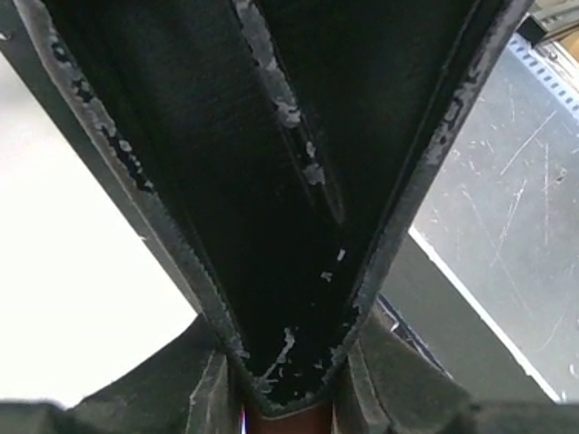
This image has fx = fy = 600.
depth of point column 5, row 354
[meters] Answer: 0.251 meters
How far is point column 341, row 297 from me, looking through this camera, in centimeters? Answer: 9.3 centimeters
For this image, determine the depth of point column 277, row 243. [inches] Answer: 3.5 inches
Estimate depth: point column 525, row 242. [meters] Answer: 0.459 meters
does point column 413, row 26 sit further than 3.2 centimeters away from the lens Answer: yep
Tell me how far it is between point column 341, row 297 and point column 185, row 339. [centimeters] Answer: 2.8 centimeters
